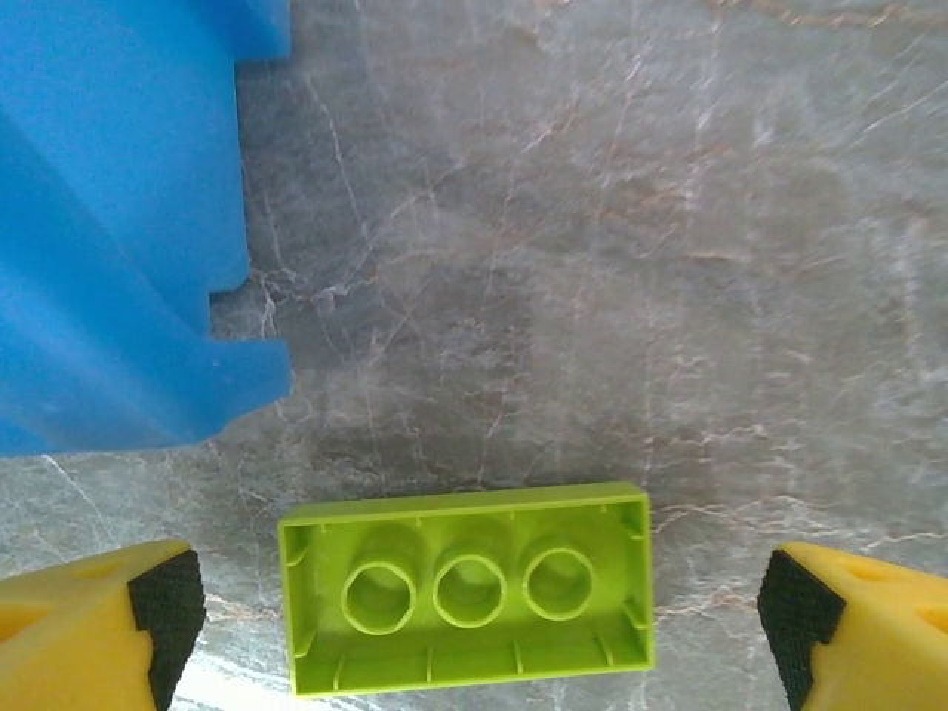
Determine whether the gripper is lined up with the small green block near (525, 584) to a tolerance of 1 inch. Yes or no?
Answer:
Yes
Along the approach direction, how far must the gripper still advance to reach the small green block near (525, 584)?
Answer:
0.2 inches.
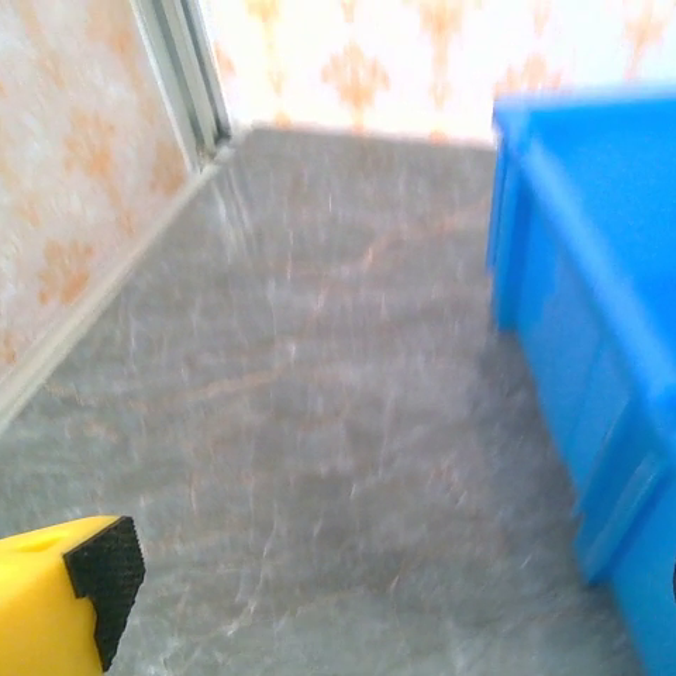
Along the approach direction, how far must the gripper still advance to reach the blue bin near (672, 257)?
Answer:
9.5 inches.
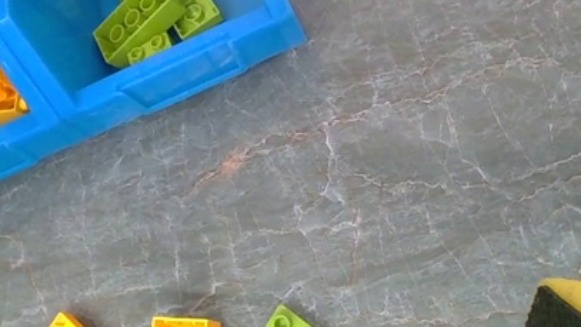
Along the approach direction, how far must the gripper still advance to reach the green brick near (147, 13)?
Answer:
11.7 inches.
